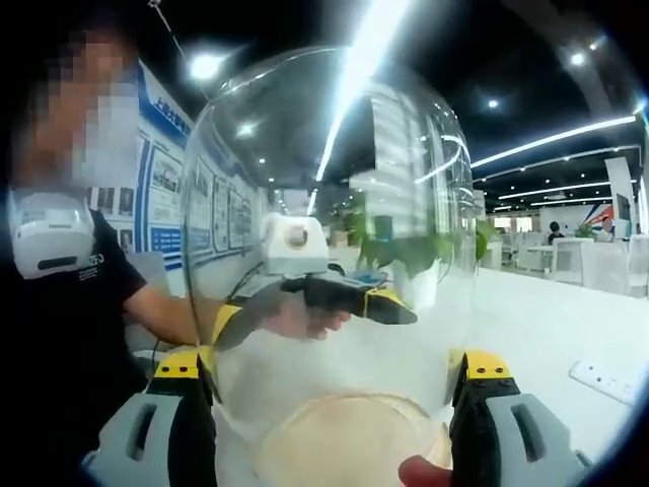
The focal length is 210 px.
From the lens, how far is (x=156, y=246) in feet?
4.91

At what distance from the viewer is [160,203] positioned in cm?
155.7

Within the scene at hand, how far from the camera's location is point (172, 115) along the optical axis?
59.10 inches

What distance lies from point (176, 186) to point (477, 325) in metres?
2.68

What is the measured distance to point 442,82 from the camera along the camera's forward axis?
1794 millimetres

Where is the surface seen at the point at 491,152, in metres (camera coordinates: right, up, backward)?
(2.981, 1.828, -2.919)

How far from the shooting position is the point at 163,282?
3.901 ft

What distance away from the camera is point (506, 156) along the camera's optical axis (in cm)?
284.4

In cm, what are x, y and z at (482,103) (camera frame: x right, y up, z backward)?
(205.0, 200.4, -188.7)

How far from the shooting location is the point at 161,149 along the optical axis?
1.45m

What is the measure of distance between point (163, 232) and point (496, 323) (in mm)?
2419

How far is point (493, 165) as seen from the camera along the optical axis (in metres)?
3.31

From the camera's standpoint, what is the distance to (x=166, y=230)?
1.69 metres

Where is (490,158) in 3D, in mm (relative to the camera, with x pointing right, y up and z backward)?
(3108, 1798, -3117)

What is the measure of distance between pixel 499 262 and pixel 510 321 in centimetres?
435.1

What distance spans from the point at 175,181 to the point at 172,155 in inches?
11.67
